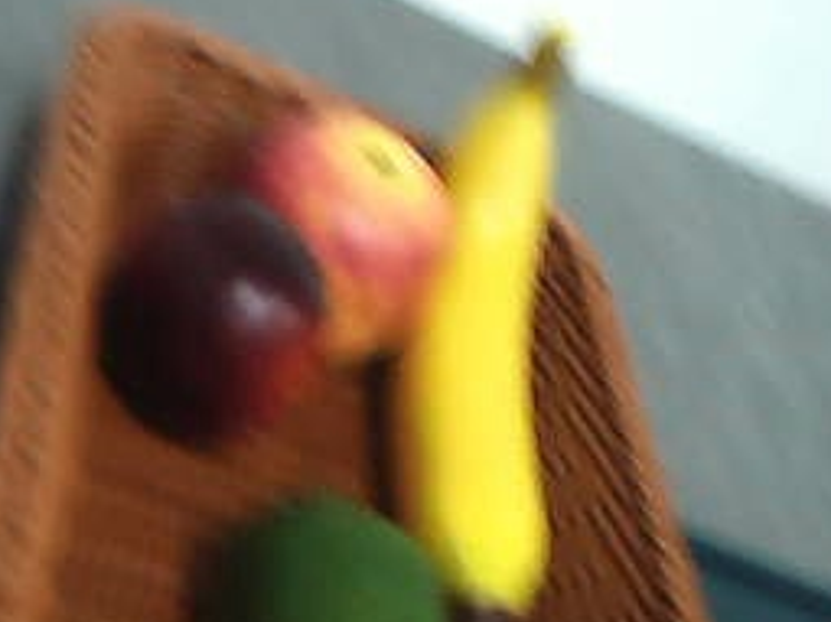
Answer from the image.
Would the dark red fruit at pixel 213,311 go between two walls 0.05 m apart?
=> no
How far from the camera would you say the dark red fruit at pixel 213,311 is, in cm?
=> About 37.9 cm.
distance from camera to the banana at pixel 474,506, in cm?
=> Its depth is about 39.6 cm.
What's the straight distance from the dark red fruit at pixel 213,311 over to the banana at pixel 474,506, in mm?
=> 89 mm
